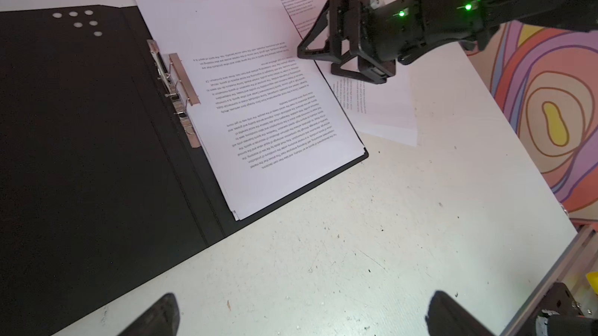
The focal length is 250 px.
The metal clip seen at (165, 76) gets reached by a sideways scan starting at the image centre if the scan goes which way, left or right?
left
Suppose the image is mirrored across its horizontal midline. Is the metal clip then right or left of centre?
left
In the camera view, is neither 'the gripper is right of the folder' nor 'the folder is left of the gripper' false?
yes
